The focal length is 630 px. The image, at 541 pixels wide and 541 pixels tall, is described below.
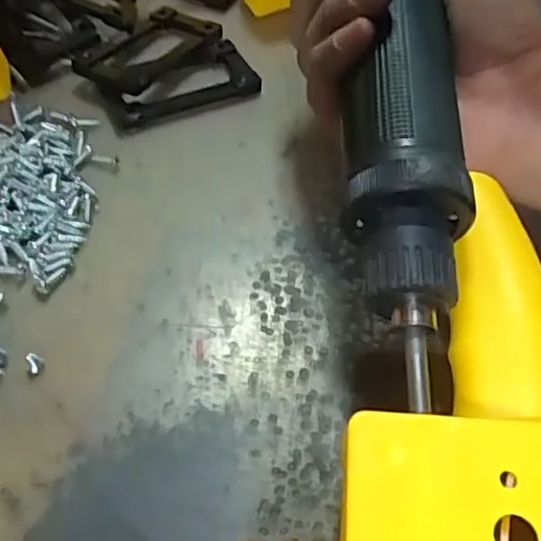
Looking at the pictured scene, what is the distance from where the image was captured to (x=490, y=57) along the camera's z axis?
220 mm

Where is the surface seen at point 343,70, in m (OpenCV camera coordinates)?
(0.026, -0.070, 0.222)

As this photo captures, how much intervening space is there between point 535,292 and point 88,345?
0.511 ft

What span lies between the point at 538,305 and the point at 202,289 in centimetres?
12.0

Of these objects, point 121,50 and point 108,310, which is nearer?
point 108,310

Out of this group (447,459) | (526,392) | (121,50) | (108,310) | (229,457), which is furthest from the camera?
(121,50)

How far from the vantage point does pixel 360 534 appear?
0.503 ft

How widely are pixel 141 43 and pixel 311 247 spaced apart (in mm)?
171

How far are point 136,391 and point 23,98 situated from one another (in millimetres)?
181

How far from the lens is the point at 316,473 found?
201mm

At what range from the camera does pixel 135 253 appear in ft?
0.843

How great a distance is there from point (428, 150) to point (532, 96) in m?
0.058

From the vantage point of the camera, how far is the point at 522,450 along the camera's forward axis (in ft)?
0.531

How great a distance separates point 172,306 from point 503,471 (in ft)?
0.430

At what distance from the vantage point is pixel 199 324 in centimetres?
23.4

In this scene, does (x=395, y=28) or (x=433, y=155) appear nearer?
(x=433, y=155)

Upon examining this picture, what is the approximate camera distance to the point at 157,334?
0.232 meters

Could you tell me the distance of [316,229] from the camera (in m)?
0.265

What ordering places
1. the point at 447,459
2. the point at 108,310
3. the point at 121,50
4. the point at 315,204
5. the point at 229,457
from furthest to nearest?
1. the point at 121,50
2. the point at 315,204
3. the point at 108,310
4. the point at 229,457
5. the point at 447,459

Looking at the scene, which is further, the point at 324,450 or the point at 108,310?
the point at 108,310

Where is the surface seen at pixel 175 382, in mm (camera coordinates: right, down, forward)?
(-33, 39, 218)

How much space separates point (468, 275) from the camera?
0.670 ft

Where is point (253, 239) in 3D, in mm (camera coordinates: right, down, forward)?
(-7, -13, 261)
